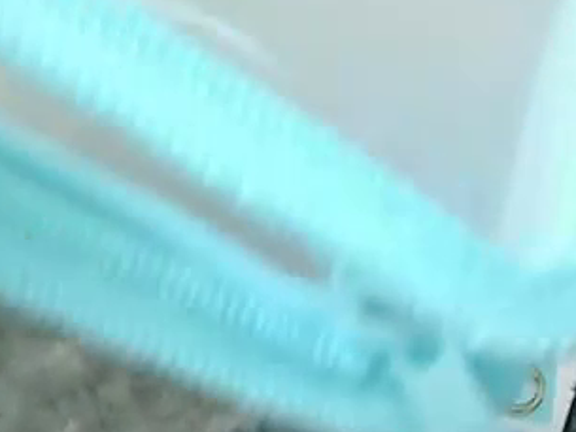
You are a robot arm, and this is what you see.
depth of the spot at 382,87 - 188 millimeters
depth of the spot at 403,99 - 187 millimeters
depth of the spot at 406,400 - 118 millimeters
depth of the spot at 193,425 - 187 millimeters
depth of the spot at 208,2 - 193 millimeters
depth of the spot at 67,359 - 191 millimeters
